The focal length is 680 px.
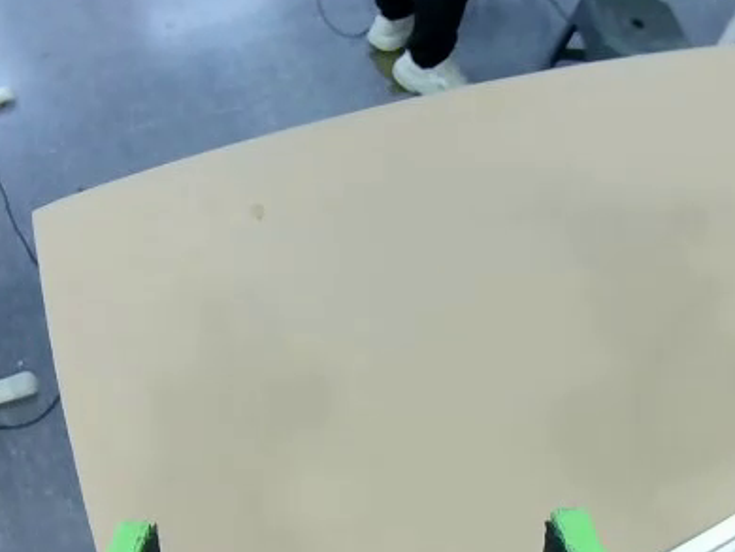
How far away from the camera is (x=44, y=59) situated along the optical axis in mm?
2046

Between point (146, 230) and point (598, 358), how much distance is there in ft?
1.698

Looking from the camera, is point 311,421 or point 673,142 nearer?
point 311,421

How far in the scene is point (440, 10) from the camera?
161.4 cm

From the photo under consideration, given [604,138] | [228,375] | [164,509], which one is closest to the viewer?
[164,509]

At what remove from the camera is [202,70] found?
6.608 ft

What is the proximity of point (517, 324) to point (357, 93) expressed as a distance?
1.414 meters

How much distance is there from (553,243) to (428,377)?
21.9 centimetres

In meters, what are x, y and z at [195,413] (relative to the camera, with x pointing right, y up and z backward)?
(-0.172, -0.135, -0.656)

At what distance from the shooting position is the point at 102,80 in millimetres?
1999

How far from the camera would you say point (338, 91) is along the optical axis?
78.18 inches

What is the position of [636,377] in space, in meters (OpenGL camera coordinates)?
(0.290, -0.105, -0.693)

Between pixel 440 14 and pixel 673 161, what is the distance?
96.9cm

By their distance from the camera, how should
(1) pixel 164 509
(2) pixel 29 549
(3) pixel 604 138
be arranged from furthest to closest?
(2) pixel 29 549 → (3) pixel 604 138 → (1) pixel 164 509

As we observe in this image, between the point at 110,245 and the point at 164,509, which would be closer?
the point at 164,509

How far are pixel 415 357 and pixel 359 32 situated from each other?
165.5 cm

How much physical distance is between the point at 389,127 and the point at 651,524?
1.779 feet

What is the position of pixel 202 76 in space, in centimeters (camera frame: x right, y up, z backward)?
(-49.9, 61.9, -200.5)

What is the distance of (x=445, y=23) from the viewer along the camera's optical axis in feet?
5.457

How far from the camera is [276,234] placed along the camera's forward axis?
0.750 meters

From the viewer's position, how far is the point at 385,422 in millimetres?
661

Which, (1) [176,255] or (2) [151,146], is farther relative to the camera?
(2) [151,146]

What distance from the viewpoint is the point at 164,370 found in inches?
26.54
